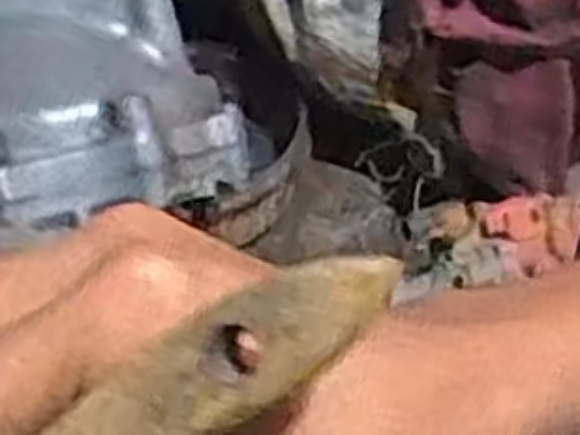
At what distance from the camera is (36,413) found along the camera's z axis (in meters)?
0.244

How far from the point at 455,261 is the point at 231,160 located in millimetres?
241

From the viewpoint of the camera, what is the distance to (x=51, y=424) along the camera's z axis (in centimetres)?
24.6

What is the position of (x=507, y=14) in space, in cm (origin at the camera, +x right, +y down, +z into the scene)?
(15.9, -14.9, 88.4)

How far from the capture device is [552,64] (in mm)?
888

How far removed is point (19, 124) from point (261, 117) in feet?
1.392

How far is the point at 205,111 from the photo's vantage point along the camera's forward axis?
0.717 m

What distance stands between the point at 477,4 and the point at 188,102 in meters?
0.277

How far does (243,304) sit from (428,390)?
7.2 centimetres

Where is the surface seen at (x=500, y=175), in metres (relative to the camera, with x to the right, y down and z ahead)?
(0.166, -0.033, 0.965)

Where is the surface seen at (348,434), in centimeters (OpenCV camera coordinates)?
(1.3, 4.6, 26.8)

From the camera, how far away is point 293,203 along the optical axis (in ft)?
3.313

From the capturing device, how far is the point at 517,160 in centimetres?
95.2

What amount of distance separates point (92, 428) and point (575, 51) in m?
0.702

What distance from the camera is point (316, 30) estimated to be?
3.224 feet

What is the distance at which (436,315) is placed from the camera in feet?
0.969

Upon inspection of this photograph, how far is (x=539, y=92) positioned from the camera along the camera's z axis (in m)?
0.907
